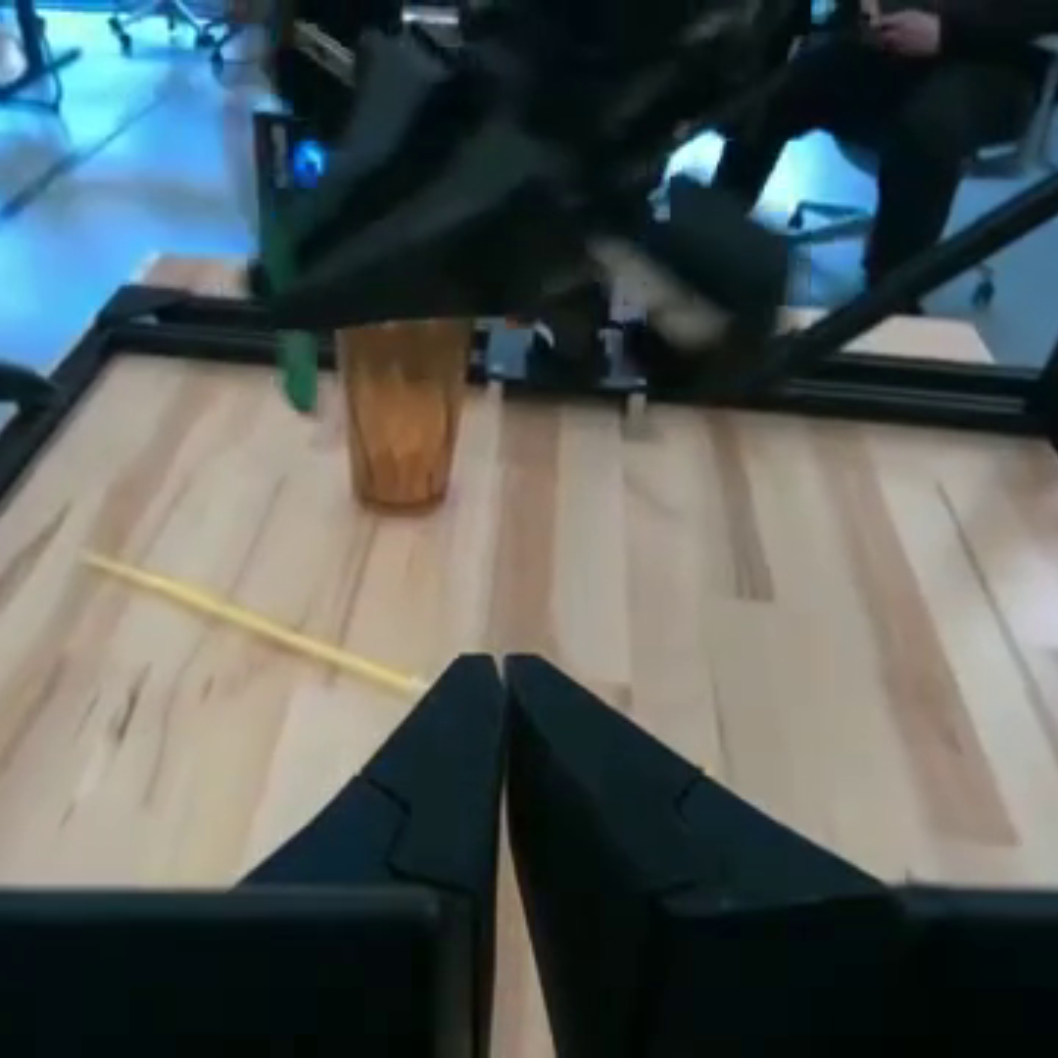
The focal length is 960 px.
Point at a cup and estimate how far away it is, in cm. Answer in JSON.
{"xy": [409, 412], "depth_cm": 56.1}
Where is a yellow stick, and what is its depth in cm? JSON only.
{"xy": [254, 624], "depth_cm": 53.4}
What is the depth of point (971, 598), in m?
0.569
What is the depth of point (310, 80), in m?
0.310
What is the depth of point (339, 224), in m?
0.254
